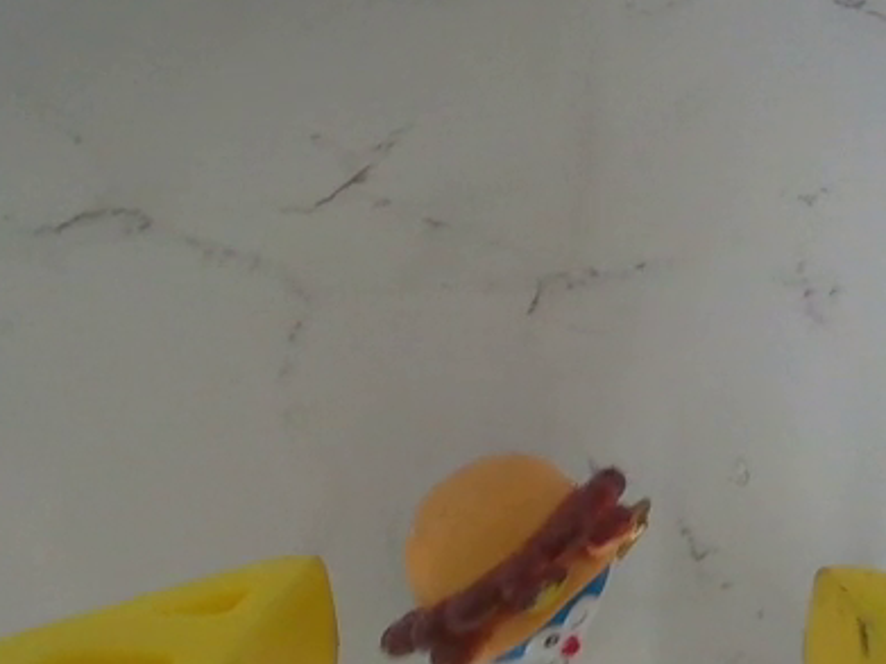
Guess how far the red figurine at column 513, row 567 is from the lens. ~10.7 cm
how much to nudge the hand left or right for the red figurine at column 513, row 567 left 0.8 cm
